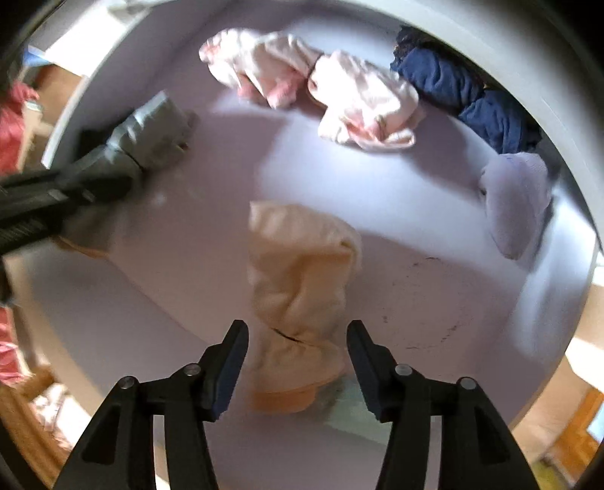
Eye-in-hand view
(1) Estimate the camera's range to the point at <439, 333>. Measure in centimetres.
Solution: Roughly 13.6 centimeters.
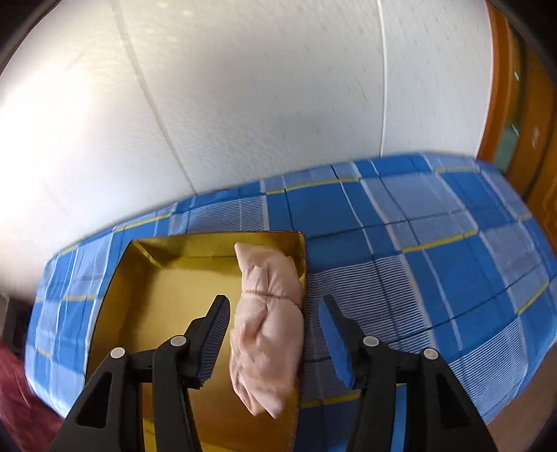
(2) Estimate the camera's range to the point at <210, 332>. Measure in centimetres.
Solution: Roughly 7.9 centimeters.
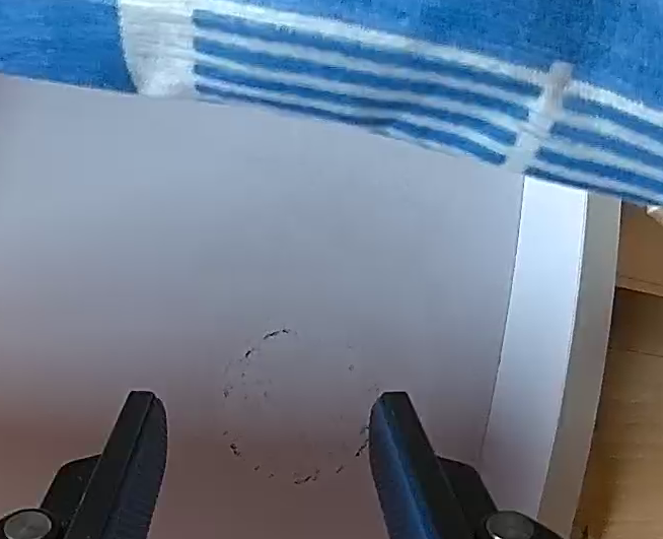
(3) Estimate the camera's range to the point at <56, 253>. Measure in centimetres.
Solution: Roughly 27.6 centimeters.
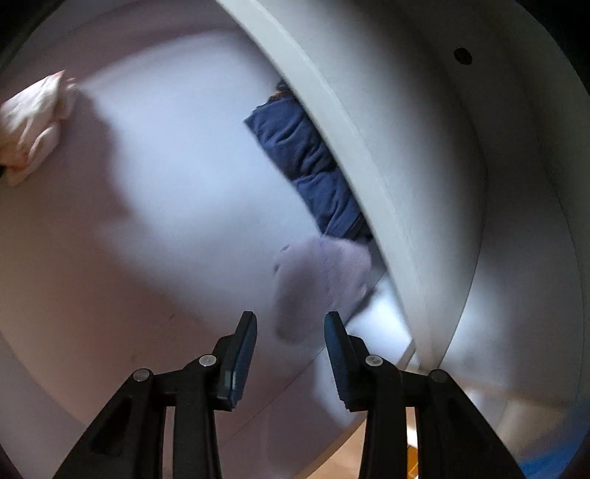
(4) Estimate the camera's range to the point at <140, 174>. Measure in centimetres.
Solution: Roughly 12.3 centimeters.
